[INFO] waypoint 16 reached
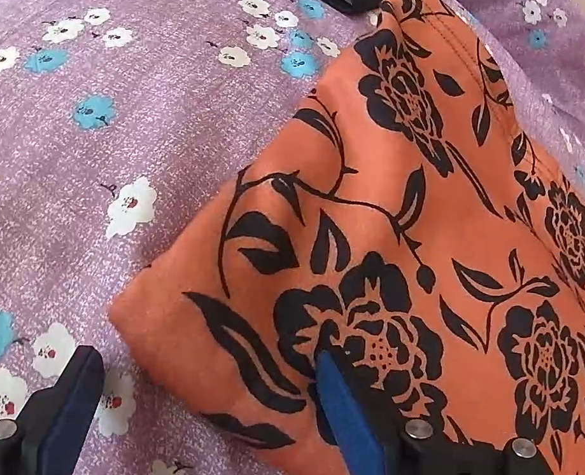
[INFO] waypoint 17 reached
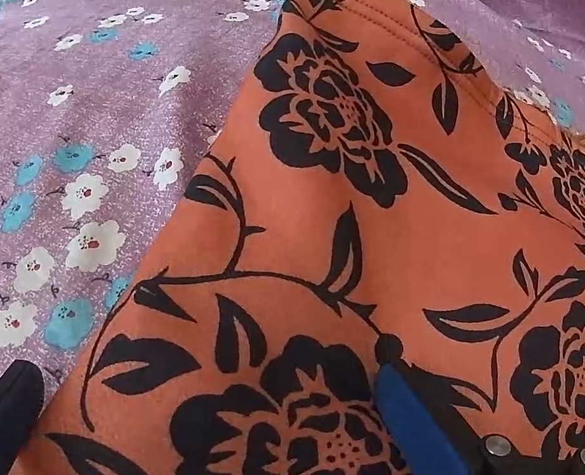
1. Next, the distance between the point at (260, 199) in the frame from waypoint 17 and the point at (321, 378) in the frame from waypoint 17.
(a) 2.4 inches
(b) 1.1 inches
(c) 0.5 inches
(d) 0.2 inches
(a) 2.4 inches
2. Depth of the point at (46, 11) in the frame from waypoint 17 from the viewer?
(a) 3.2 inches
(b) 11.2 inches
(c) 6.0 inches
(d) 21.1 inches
(b) 11.2 inches
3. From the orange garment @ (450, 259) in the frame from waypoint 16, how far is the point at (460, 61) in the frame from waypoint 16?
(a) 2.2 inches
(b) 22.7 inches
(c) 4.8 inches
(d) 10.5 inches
(c) 4.8 inches
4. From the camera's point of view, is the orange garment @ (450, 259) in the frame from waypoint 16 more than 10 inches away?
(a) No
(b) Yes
(a) No
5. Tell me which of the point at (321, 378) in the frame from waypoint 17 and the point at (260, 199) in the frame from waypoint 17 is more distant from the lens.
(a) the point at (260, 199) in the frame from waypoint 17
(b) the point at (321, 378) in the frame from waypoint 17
(a) the point at (260, 199) in the frame from waypoint 17
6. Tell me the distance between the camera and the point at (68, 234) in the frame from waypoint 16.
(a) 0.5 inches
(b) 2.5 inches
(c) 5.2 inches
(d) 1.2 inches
(c) 5.2 inches
